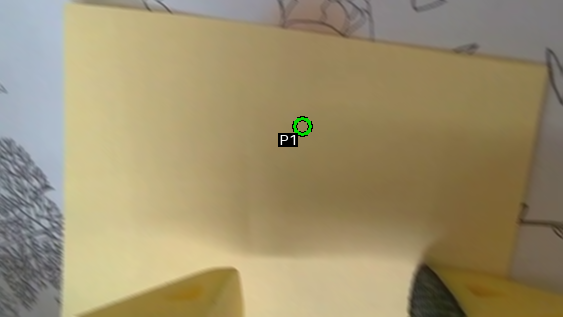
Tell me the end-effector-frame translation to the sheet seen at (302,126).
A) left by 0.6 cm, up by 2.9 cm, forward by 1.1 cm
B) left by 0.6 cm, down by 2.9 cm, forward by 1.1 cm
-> A
